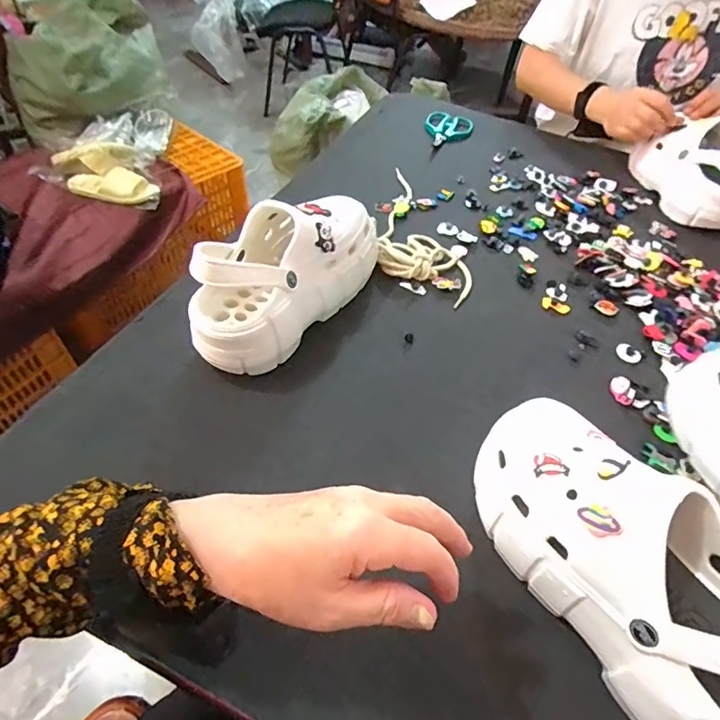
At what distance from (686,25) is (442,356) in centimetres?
85.0

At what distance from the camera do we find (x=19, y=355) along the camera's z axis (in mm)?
1317

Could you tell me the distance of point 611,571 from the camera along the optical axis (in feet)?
0.963

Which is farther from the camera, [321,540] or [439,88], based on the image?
[439,88]

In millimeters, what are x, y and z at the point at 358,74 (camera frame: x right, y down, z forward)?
(-5, -740, 1233)

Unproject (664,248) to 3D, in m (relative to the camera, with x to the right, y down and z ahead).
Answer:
(0.430, -0.158, 0.673)

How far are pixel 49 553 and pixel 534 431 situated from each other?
31.8 cm

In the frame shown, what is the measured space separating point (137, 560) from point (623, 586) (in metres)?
0.276

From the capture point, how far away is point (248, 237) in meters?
0.477

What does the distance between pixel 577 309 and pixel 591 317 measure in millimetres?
18

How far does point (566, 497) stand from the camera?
32.4cm

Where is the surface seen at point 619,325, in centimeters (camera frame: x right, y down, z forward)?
(30.9, -4.1, 56.7)

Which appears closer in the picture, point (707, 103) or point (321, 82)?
point (707, 103)

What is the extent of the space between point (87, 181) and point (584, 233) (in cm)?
129.2

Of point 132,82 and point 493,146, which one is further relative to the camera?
point 132,82

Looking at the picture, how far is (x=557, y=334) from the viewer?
1.813 ft

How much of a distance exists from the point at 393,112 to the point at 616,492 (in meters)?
0.818

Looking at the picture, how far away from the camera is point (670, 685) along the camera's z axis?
10.73 inches

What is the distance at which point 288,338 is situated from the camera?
0.469m

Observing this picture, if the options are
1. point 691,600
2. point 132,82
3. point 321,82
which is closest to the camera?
point 691,600

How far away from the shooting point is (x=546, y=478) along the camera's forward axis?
1.099 feet

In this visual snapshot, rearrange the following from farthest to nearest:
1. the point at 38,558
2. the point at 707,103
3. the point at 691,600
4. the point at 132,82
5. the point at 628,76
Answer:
1. the point at 132,82
2. the point at 628,76
3. the point at 707,103
4. the point at 691,600
5. the point at 38,558

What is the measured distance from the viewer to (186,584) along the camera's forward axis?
225mm
